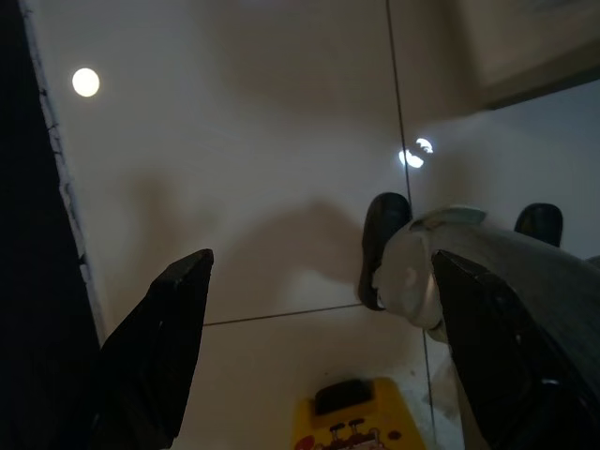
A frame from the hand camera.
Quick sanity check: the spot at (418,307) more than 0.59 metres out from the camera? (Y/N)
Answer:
N
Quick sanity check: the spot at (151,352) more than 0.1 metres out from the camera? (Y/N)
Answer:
N
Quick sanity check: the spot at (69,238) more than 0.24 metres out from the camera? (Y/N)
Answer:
Y
